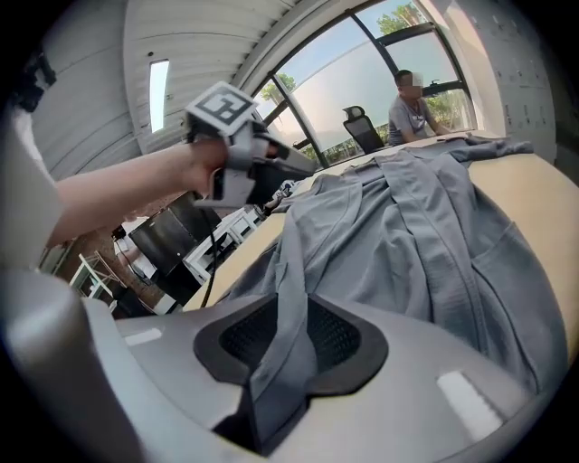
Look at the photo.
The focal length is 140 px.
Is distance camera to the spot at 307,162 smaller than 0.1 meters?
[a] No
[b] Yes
a

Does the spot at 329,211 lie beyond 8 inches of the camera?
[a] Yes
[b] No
a

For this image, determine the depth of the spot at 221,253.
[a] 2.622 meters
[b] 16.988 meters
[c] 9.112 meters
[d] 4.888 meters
a

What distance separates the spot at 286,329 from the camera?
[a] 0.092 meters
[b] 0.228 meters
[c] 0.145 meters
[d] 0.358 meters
c

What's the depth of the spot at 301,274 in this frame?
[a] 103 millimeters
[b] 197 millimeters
b

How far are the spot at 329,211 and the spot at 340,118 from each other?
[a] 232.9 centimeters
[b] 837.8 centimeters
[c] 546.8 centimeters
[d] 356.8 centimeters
a

